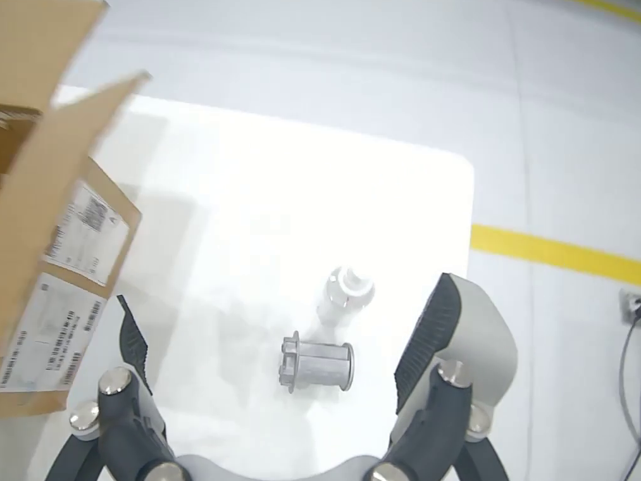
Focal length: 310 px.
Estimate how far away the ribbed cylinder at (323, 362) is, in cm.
28.5
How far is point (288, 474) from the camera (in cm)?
28.9
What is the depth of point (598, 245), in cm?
101.9
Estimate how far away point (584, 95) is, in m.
1.243
